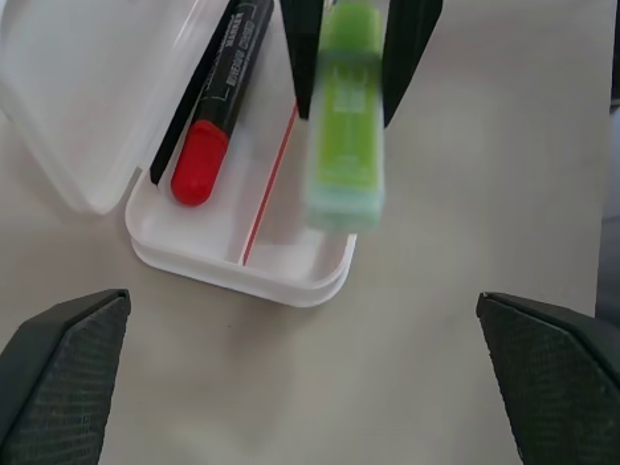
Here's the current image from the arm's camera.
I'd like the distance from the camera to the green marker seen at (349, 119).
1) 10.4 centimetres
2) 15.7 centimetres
2
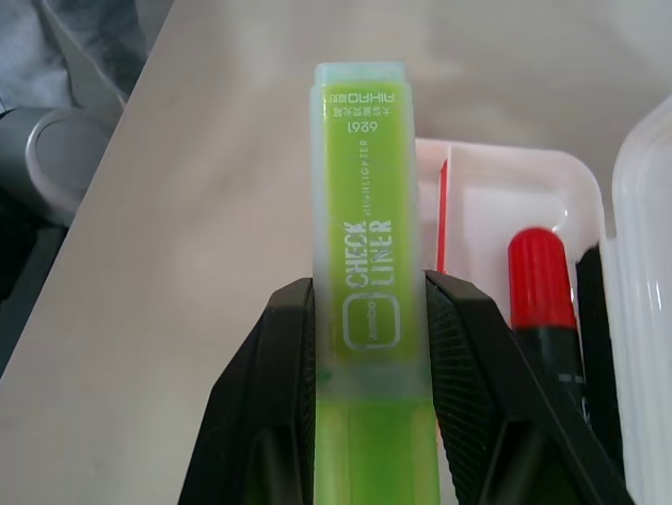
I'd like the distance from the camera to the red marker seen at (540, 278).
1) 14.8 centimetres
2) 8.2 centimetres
1
